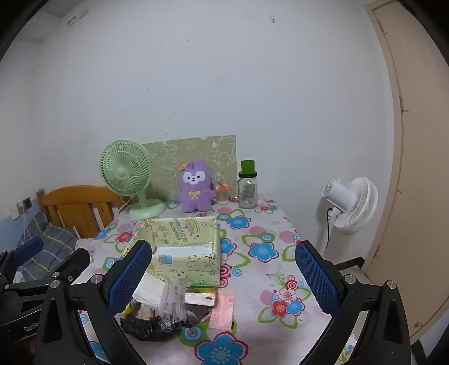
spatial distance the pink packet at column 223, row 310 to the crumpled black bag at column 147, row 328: 14.3 centimetres
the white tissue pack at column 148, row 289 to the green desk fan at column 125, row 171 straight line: 41.4 centimetres
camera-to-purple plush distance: 67.7 centimetres
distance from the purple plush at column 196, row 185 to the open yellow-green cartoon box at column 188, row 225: 26.3 centimetres
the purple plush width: 13.5 centimetres
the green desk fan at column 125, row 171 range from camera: 53.2 centimetres
